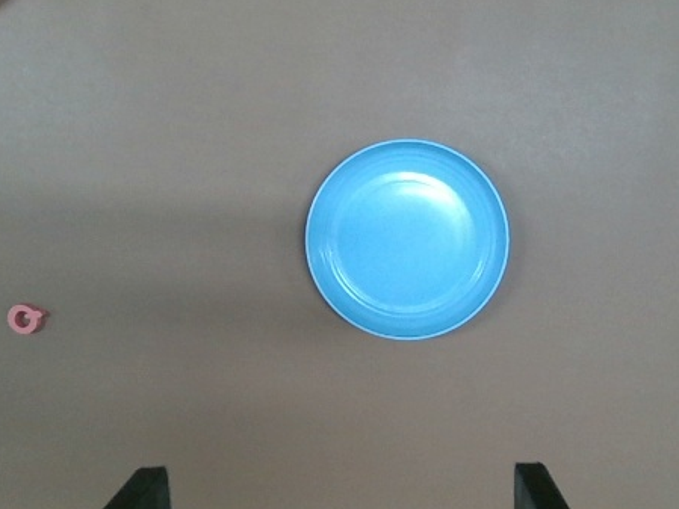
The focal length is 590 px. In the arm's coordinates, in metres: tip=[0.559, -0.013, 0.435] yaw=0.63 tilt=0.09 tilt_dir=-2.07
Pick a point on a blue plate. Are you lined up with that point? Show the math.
Blue plate: pixel (407, 240)
Where the gripper would land: (401, 253)
Gap right in the image ≈ 0.007 m
Gap up in the image ≈ 0.012 m
Image right, in the arm's axes = (cos(yaw), sin(yaw)) = (cos(0.63), sin(0.63)) = (0.808, 0.589)
Image up, in the arm's axes = (-sin(yaw), cos(yaw)) = (-0.589, 0.808)
Move = gap right × image right + gap up × image up = 0.007 × (0.808, 0.589) + 0.012 × (-0.589, 0.808) = (-0.001, 0.014) m
New position = tip + move = (0.559, -0.013) + (-0.001, 0.014) = (0.558, 0.001) m
Length of the move = √((-0.001)² + 0.014²) = 0.014 m
Lined up (within 0.02 m)? 0.014 < 0.02, so yes
